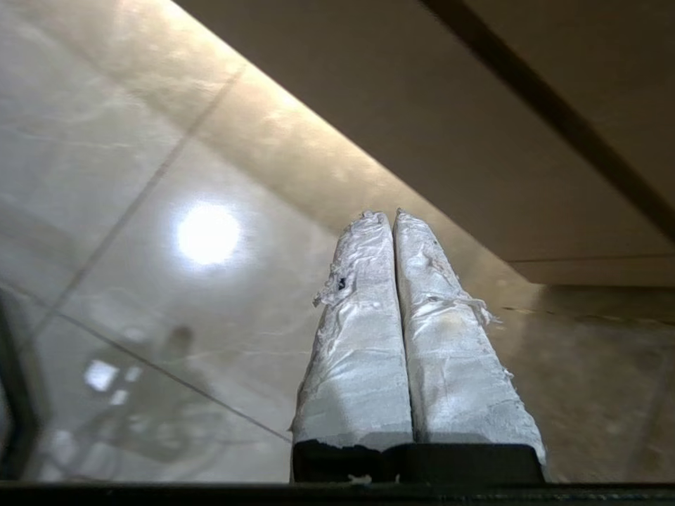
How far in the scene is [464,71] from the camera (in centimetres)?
38.2

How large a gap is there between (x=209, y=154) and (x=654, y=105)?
23.11 inches

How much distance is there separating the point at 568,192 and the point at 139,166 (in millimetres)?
577

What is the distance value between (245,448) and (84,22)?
67.9 centimetres

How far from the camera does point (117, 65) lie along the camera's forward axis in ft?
2.220

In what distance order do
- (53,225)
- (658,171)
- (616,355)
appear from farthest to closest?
(53,225)
(616,355)
(658,171)

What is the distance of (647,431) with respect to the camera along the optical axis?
42.3 cm

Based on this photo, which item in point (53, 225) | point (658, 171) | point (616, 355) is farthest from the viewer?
point (53, 225)

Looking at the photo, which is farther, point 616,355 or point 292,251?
point 292,251

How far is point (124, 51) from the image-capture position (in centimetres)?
68.1

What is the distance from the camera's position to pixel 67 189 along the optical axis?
64.6 centimetres

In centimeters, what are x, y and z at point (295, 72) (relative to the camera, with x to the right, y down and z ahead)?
(-4.8, -20.9, 52.6)

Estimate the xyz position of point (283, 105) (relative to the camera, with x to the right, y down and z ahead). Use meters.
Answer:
(-0.090, -0.245, 0.759)

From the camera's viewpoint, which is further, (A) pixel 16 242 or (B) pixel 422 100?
(A) pixel 16 242

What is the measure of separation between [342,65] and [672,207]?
0.335 meters

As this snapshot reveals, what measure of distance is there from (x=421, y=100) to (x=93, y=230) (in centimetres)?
49.1

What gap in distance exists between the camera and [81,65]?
0.661 m

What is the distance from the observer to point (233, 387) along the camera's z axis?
71.0 cm

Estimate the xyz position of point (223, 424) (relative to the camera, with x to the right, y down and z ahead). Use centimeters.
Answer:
(-17.5, 26.4, 70.2)

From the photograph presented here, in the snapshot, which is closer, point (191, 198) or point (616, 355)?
point (616, 355)

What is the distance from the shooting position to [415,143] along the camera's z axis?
0.519 meters

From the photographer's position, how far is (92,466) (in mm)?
642

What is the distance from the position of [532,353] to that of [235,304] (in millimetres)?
442
